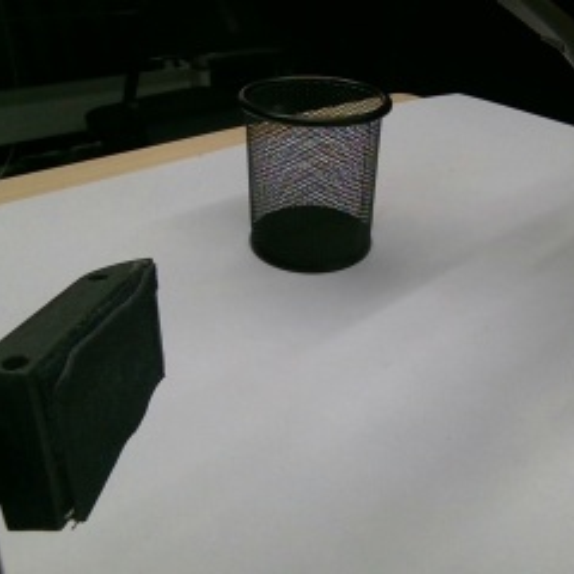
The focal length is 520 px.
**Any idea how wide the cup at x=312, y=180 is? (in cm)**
I'd estimate 7.6 cm.

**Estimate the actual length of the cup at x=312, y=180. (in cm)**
I make the cup at x=312, y=180 about 12.7 cm.

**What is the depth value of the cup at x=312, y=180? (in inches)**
The depth is 11.6 in.

